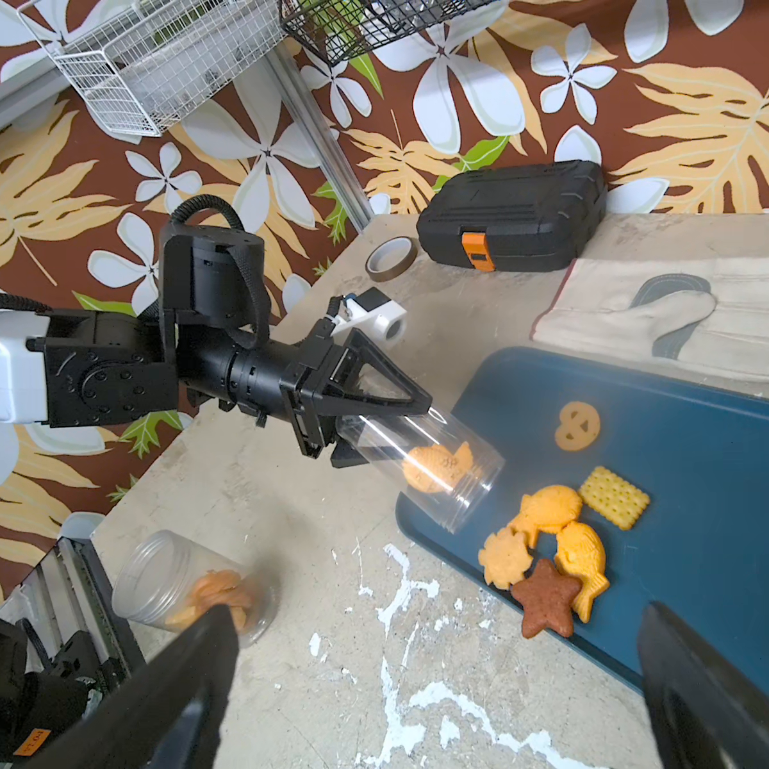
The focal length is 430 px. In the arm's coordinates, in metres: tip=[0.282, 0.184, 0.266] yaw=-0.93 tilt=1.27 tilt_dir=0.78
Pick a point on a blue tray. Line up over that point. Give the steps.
Blue tray: pixel (719, 498)
Spot straight below the gripper: (601, 765)
Gap right in the image ≈ 0.120 m
Gap up in the image ≈ 0.136 m
Image right, in the arm's axes = (cos(yaw), sin(yaw)) = (cos(-0.93), sin(-0.93)) = (0.598, -0.802)
Image up, in the arm's axes = (-sin(yaw), cos(yaw)) = (0.802, 0.598)
Move = gap right · image right + gap up · image up = 0.120 · (0.598, -0.802) + 0.136 · (0.802, 0.598) = (0.181, -0.015) m
Goal = tip + move = (0.282, 0.184) + (0.181, -0.015) = (0.463, 0.169) m
Distance to move = √(0.181² + (-0.015)²) = 0.182 m
Lined up before the move (within 0.02 m)? 0.182 ≥ 0.02, so no
